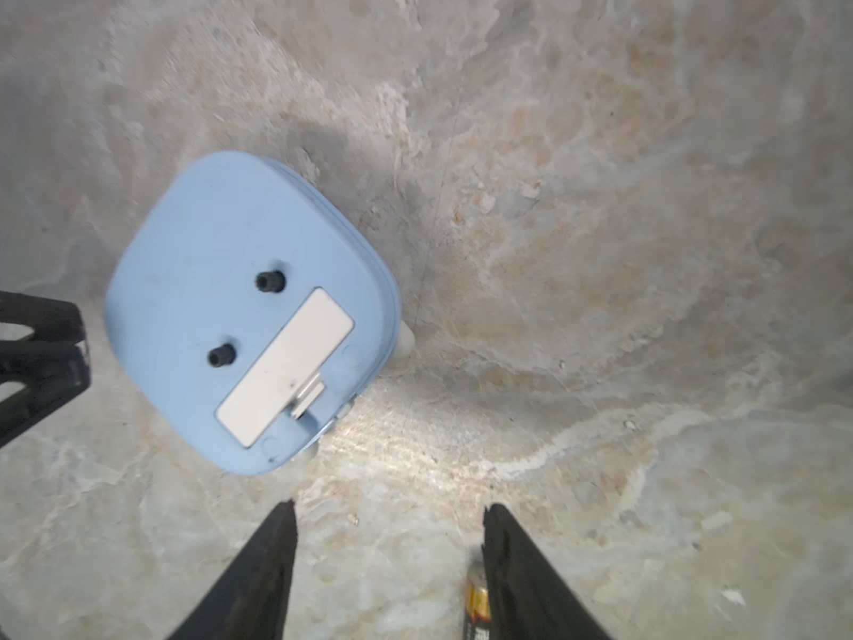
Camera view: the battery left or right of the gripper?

right

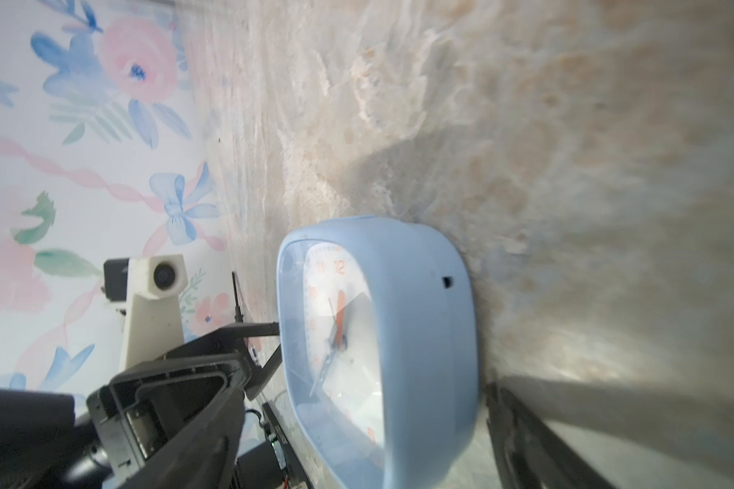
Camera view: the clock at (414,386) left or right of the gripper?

right

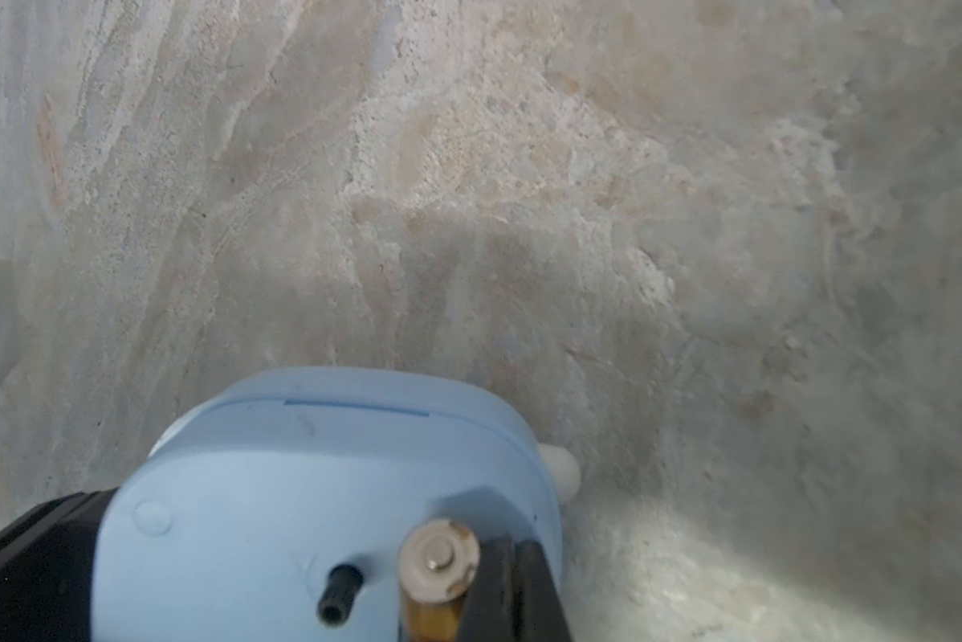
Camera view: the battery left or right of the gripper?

left

